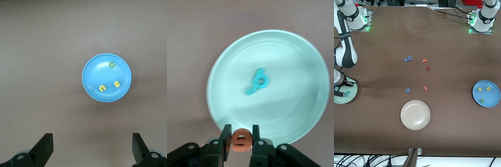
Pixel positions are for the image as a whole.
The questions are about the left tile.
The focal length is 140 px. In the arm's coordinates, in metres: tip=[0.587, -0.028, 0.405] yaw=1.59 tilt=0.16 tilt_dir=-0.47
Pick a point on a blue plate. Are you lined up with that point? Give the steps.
Blue plate: at (93, 76)
Spot straight below the gripper: (106, 78)
Offset right in the picture ≈ -0.052 m
Offset up in the picture ≈ 0.008 m
Picture right, in the arm's axes = (cos(yaw), sin(yaw)) = (cos(1.59), sin(1.59)) = (-0.019, 1.000)
Picture up, in the arm's axes = (-sin(yaw), cos(yaw)) = (-1.000, -0.019)
Move = offset right × picture right + offset up × picture up = -0.052 × (-0.019, 1.000) + 0.008 × (-1.000, -0.019) = (-0.007, -0.052) m
Target = tip + move = (0.587, -0.028) + (-0.007, -0.052) = (0.580, -0.080) m
Distance to move = √((-0.007)² + (-0.052)²) = 0.052 m
Lined up (within 0.02 m)? 0.052 ≥ 0.02, so no
